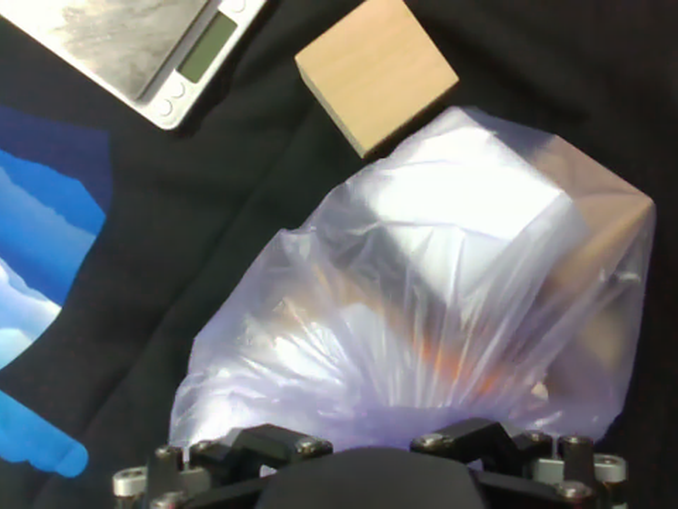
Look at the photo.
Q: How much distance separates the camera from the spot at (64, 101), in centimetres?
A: 37.9
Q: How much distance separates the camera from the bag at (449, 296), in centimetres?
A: 23.1
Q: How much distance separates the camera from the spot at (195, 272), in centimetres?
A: 38.2
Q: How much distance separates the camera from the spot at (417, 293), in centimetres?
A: 24.0
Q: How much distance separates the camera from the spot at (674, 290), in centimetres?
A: 37.0
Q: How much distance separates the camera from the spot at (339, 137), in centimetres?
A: 37.5
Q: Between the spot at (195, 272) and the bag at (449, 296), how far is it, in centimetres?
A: 19.6
